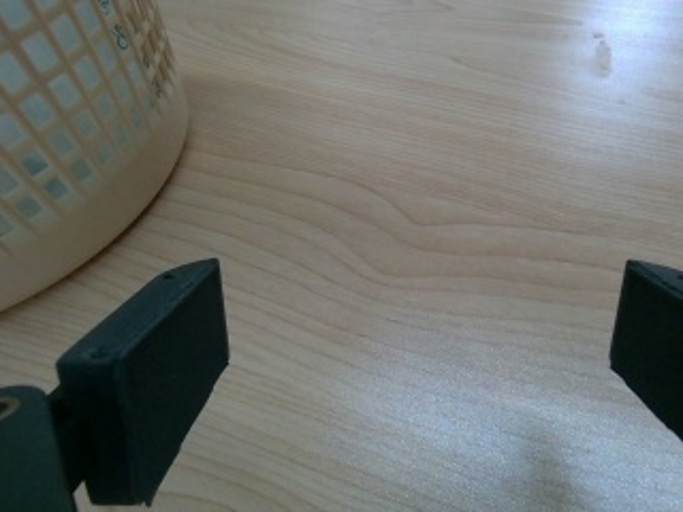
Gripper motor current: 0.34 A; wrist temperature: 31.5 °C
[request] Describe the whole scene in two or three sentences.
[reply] A light wood-grain surface fills most of the view, with a beige lattice-sided plastic basket partly visible at the upper left. Two dark gripper fingers reach in from the lower left and the right edge, with nothing between them.
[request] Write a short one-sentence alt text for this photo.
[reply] An open dark gripper hovers over a wood-grain surface beside a beige lattice basket.
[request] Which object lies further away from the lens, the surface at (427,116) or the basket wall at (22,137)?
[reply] The surface at (427,116) is the more distant one.
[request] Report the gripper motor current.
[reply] 0.34 A
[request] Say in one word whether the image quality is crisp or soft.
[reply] Soft
